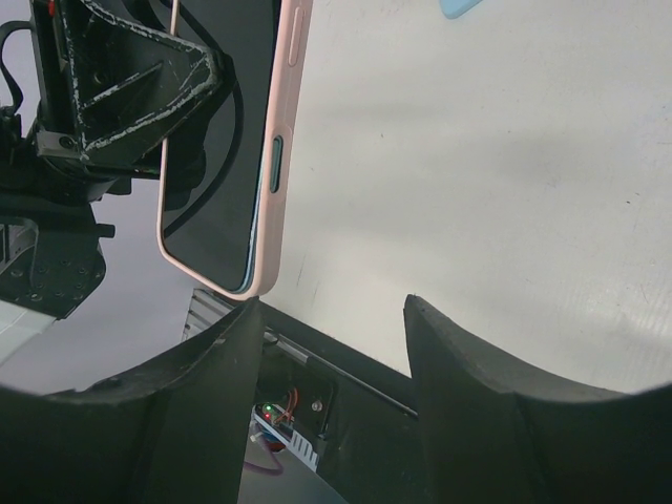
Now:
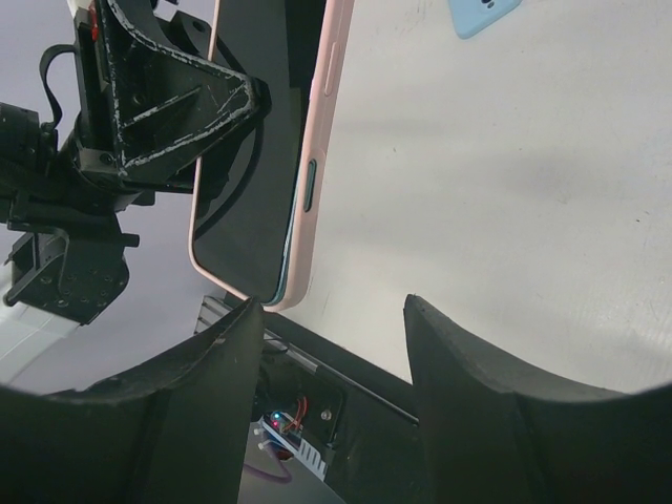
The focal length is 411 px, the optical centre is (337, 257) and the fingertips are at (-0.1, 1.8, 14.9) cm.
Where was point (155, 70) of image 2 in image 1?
[118, 47]
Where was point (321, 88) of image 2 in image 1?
[285, 58]
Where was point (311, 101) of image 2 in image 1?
[274, 72]
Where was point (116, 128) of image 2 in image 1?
[75, 109]
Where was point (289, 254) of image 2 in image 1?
[256, 238]
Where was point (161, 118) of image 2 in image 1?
[123, 97]
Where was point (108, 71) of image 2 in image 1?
[66, 49]
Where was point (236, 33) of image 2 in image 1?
[204, 5]
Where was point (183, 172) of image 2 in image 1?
[149, 156]
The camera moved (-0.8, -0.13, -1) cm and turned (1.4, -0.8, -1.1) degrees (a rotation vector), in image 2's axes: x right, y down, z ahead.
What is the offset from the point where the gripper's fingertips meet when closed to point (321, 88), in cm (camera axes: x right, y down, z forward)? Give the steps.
Match in image 1: (285, 58)
Lens distortion: small
Without the rotation = (285, 58) rotated by (-1.4, 0.8, 1.1) degrees = (295, 70)
Shift in x = 295 - 321 = -26 px
Pixels from centre = 295 - 337 = -42 px
Depth = (focal length * move right - pixels from centre * move ahead) / shift = (411 * (-0.8) - (-42) * (-1)) / (-26) = (-328.8 - 42) / (-26) = -370.8 / (-26) = 14.3 cm
Right of the camera = (x - centre x) * depth / focal length = (321 - 337) * 14.3 / 411 = -0.6 cm
Down from the camera = (y - centre y) * depth / focal length = (88 - 257) * 14.3 / 411 = -5.9 cm
Offset = (right, down, depth) - fingertips = (-0.6, -5.9, 14.3) - (-0.1, 1.8, 14.9) = (-0.5, -7.7, -0.6) cm
Is that point where the fingertips would close? no
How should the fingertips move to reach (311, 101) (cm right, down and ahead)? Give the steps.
Match in image 1: (274, 72)
Lens distortion: small
Without the rotation = (274, 72) rotated by (-1.4, 0.8, 1.1) degrees = (284, 83)
Shift in x = 284 - 311 = -27 px
Pixels from centre = 284 - 337 = -53 px
Depth = (focal length * move right - pixels from centre * move ahead) / shift = (411 * (-0.8) - (-53) * (-1)) / (-27) = (-328.8 - 53) / (-27) = -381.8 / (-27) = 14.1 cm
Right of the camera = (x - centre x) * depth / focal length = (311 - 337) * 14.1 / 411 = -0.9 cm
Down from the camera = (y - centre y) * depth / focal length = (101 - 257) * 14.1 / 411 = -5.4 cm
Offset = (right, down, depth) - fingertips = (-0.9, -5.4, 14.1) - (-0.1, 1.8, 14.9) = (-0.8, -7.2, -0.8) cm
Is that point where the fingertips would close? no
